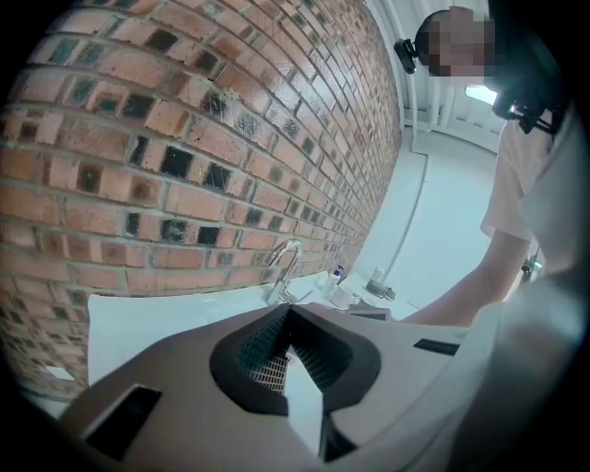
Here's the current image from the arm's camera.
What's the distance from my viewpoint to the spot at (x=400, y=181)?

It's roughly 132.8 centimetres from the lens.

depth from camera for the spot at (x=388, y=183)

Somewhere near 135.7 centimetres.

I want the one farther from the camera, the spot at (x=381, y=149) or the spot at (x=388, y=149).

That would be the spot at (x=388, y=149).

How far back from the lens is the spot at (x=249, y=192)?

That's 30.1 centimetres.

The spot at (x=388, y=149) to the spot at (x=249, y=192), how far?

Estimated: 127.7 centimetres.

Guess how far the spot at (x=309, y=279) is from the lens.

It's roughly 71.9 centimetres from the lens.

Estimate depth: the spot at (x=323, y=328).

Maybe 6.7 centimetres.

